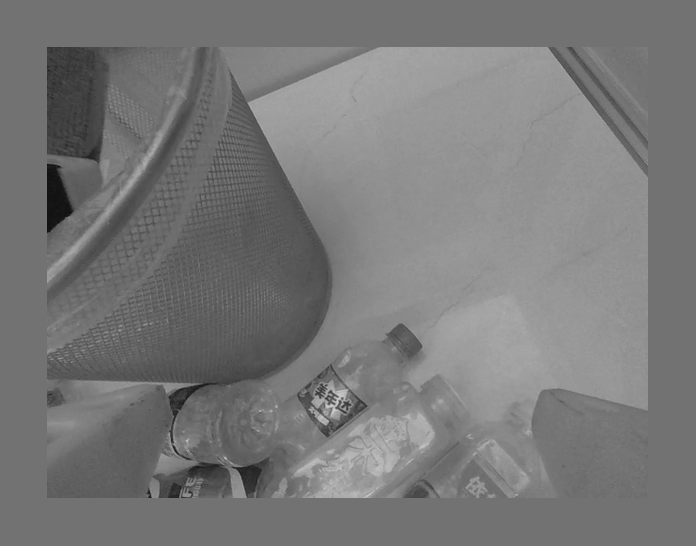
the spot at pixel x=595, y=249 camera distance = 35.0 centimeters
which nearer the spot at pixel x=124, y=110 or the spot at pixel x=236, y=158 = the spot at pixel x=236, y=158
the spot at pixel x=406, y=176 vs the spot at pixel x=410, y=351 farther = the spot at pixel x=406, y=176
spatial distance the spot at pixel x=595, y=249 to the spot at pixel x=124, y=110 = 44.6 centimeters
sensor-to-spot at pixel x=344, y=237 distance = 42.3 centimeters
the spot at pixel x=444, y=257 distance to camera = 38.4 centimeters
